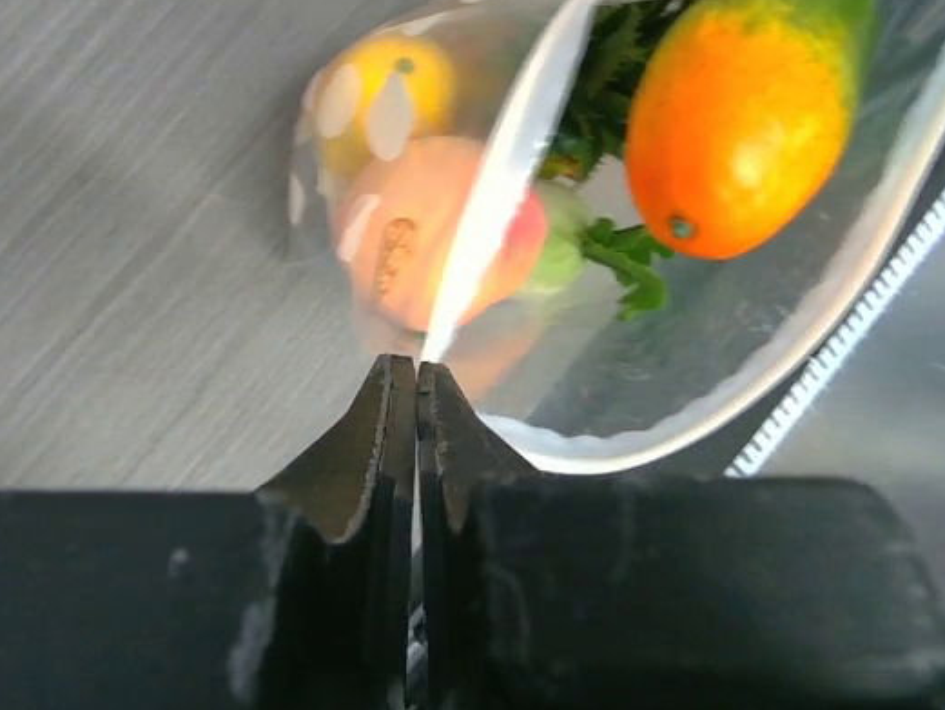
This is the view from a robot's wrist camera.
What is the distance that the fingertips are from the orange fruit at pixel (748, 89) (centimetres)?
11.2cm
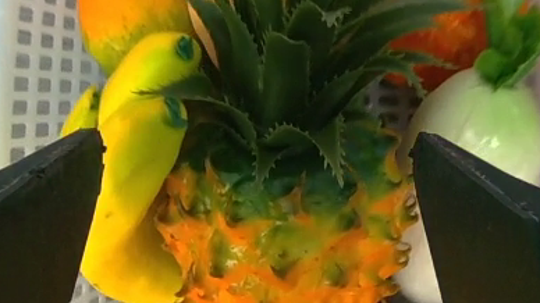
What is the distance that the fingertips are from the radish (centimetres)?
10.5cm
